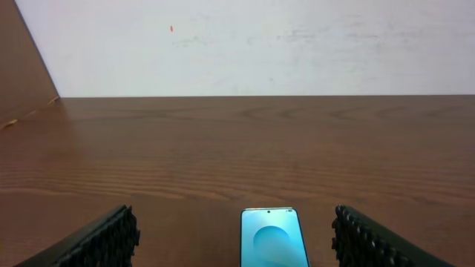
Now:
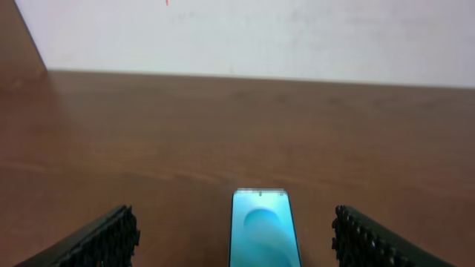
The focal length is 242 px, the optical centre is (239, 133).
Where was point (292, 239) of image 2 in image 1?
[302, 257]
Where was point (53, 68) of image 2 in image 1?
[65, 95]
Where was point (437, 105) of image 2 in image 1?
[442, 115]
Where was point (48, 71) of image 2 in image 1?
[61, 98]
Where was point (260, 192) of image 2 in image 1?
[268, 209]
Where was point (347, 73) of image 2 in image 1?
[349, 87]
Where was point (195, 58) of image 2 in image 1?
[200, 80]
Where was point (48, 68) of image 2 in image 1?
[61, 95]
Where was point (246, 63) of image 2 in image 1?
[250, 82]
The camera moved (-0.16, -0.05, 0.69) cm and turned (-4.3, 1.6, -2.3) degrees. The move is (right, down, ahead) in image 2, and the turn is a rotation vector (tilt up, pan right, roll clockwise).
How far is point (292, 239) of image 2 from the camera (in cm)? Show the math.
In image 1: (302, 257)
Lens distortion: small
Corrected for the turn = (302, 257) rotated by (4.3, -1.6, 2.3) degrees = (288, 236)
Parallax in x = 288 − 292 = -4 px, too small to triangulate
Depth by eye ≈ 24.6 cm
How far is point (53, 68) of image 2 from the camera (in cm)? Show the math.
In image 1: (65, 95)
Lens distortion: small
Corrected for the turn = (65, 95) rotated by (4.3, -1.6, 2.3) degrees = (54, 68)
Parallax in x = 54 − 53 = 1 px, too small to triangulate
Depth by eye ≈ 62.5 cm
